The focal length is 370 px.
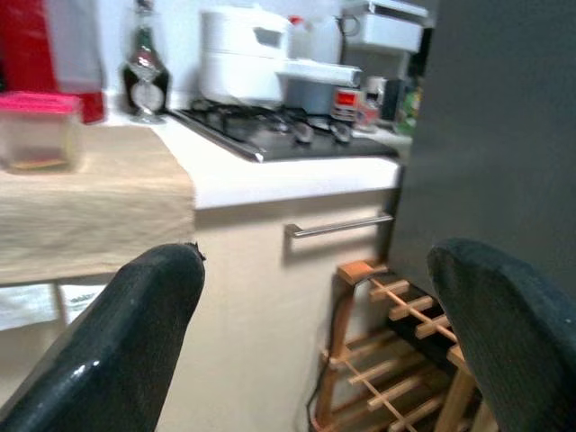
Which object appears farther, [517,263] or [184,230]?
[184,230]

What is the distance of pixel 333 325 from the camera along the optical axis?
0.647 m

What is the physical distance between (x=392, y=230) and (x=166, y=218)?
35.2cm

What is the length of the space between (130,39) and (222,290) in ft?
1.664

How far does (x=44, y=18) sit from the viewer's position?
0.529 meters

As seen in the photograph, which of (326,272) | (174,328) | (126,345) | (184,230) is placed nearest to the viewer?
(126,345)

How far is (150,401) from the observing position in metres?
0.071

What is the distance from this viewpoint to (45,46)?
545mm

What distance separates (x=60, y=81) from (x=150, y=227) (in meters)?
0.391

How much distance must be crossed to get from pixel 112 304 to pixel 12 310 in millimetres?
352

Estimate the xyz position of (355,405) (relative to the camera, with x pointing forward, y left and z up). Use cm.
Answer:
(71.2, -12.6, -36.7)

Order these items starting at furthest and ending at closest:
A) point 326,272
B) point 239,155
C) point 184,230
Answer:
point 326,272 > point 239,155 > point 184,230

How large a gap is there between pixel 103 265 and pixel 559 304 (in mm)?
377

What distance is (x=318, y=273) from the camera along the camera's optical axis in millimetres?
597

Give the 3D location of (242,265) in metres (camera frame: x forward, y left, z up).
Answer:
(0.506, 0.066, -0.067)

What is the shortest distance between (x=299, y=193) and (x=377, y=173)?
13.4 centimetres

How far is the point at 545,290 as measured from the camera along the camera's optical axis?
0.217ft

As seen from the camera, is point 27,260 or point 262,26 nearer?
point 27,260

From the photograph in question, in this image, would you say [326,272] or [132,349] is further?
[326,272]

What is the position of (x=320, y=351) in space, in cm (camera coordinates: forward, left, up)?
(69.9, -5.8, -25.6)

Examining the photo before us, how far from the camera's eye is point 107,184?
0.337m

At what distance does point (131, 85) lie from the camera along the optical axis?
2.329 feet

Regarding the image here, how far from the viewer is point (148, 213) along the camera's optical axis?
36.5 centimetres
